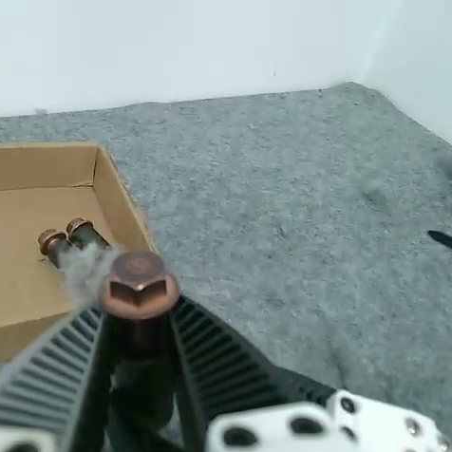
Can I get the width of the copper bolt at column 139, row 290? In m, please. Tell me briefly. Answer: In reality, the copper bolt at column 139, row 290 is 0.022 metres wide.
